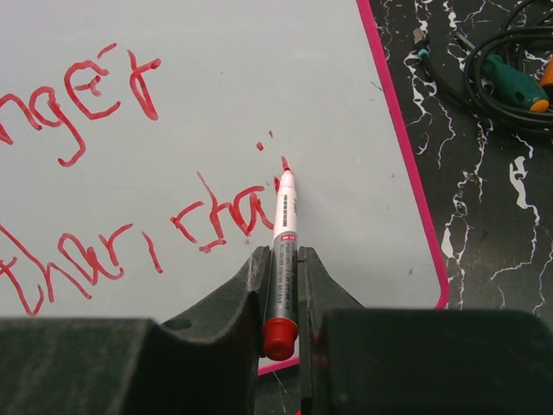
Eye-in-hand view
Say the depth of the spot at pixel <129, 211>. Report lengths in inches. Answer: About 9.4 inches
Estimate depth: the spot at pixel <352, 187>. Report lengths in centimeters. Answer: About 22.1 centimeters
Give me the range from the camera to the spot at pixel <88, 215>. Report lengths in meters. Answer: About 0.242 meters
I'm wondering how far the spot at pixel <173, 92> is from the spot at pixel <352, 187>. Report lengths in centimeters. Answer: About 11.5 centimeters
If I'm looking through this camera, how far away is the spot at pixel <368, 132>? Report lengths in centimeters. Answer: About 21.0 centimeters
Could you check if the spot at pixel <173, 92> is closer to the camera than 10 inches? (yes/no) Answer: Yes
